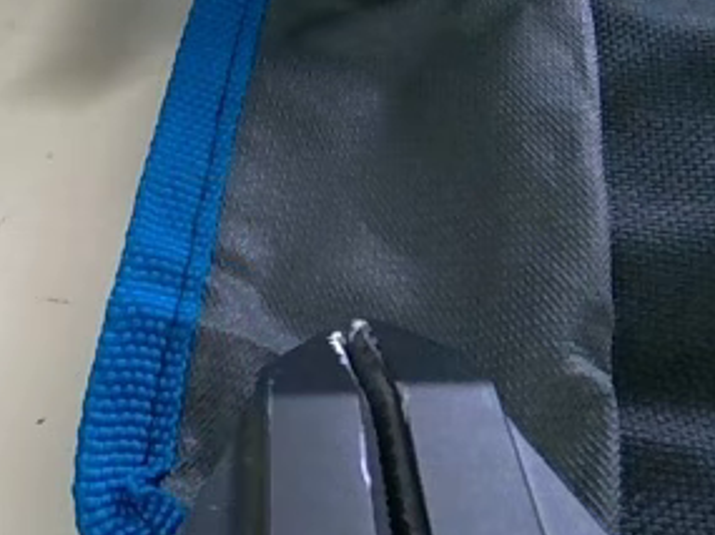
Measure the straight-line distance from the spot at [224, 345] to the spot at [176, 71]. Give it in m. 0.047 meters
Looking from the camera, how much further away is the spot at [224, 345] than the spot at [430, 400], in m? 0.032 meters
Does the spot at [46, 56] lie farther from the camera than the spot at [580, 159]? yep
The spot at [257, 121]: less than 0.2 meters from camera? yep
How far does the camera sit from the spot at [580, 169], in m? 0.123 meters
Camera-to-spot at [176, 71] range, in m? 0.138 meters
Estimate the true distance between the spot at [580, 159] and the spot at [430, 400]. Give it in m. 0.057 meters
